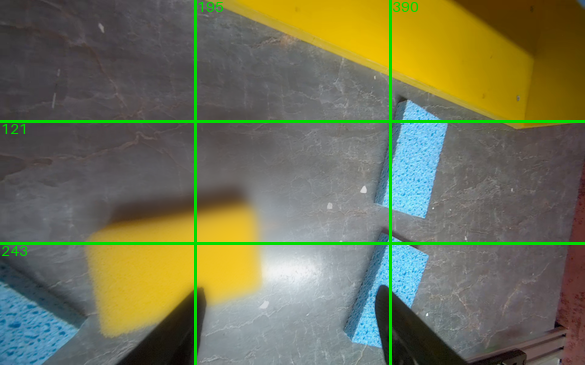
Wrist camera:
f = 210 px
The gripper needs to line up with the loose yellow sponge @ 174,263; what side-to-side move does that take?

8.3 cm left

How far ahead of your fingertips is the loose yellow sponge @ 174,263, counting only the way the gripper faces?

4.9 cm

